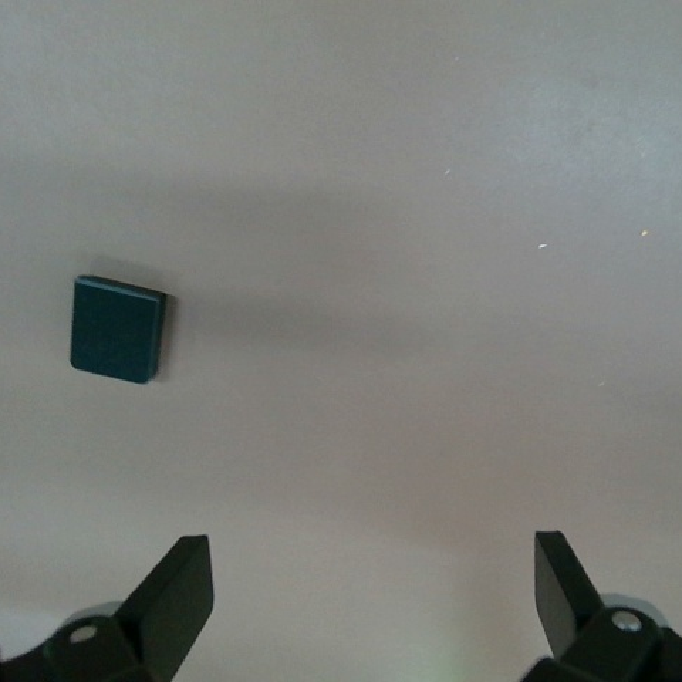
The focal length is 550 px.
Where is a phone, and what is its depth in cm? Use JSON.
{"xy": [120, 328], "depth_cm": 46.5}
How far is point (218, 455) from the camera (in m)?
0.521
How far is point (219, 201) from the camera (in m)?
0.448
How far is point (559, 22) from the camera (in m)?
0.403
